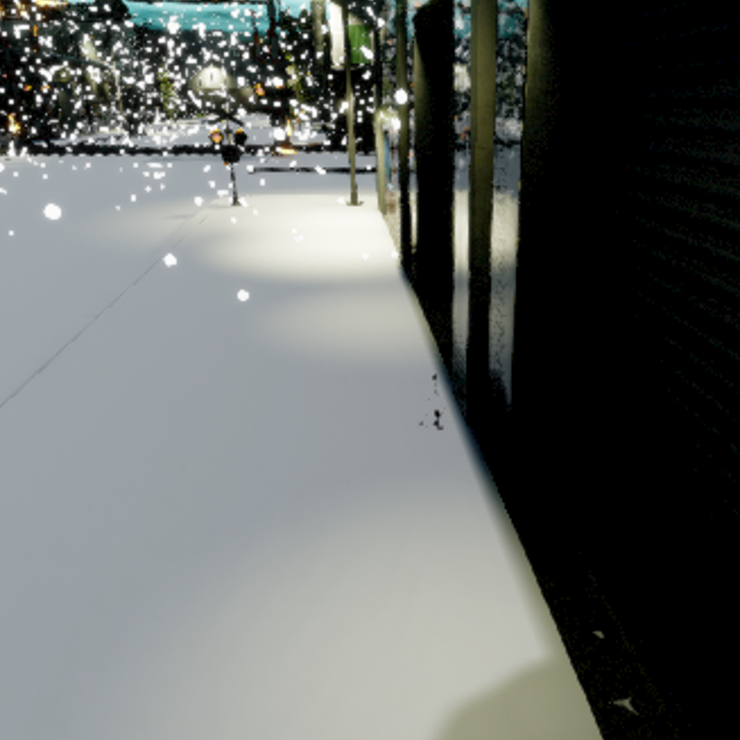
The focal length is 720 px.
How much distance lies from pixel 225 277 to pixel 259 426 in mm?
7254

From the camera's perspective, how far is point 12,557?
560cm

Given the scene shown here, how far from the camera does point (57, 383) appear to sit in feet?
29.8

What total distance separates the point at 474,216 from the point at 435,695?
4299 mm

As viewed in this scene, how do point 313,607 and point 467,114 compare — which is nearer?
point 313,607

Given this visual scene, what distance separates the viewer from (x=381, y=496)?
6.12 metres

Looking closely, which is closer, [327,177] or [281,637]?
[281,637]

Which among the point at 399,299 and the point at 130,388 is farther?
the point at 399,299

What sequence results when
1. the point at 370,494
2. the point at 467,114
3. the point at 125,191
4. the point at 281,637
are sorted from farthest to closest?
the point at 125,191
the point at 467,114
the point at 370,494
the point at 281,637

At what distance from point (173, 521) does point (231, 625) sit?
1.51 m

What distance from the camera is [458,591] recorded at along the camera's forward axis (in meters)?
4.84

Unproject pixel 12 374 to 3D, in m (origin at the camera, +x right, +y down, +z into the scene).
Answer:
(-4.25, 0.10, 9.34)

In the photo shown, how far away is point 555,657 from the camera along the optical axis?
417 centimetres

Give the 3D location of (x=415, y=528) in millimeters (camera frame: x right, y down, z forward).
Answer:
(371, 1261, 5620)

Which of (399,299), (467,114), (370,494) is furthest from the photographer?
(399,299)

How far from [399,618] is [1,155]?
4894cm

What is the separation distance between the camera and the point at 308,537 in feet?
18.4

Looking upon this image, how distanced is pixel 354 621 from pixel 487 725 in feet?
3.88

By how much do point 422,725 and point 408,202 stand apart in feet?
39.2

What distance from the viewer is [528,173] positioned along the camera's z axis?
557cm

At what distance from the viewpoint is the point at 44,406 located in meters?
8.42

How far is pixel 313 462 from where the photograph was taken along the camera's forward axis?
681 centimetres

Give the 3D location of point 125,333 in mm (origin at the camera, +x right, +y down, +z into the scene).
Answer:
(-3448, -471, 10972)
